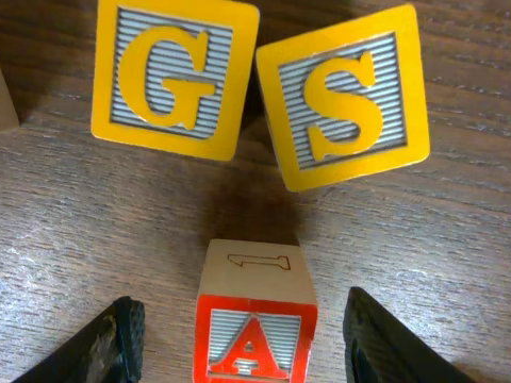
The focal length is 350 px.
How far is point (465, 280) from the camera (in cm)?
11.4
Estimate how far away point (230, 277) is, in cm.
9.1
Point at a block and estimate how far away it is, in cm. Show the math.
Position in the image: (343, 85)
Opposite edges: (267, 119), (423, 80)
Apparent size = sqrt((423 - 267)**2 + (119 - 80)**2) = 161 px
Physical size ~ 3.0 cm
Depth = focal length * physical size / apparent size = 350 * 3.0 / 161 = 6.5 cm
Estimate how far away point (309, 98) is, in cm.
6.7
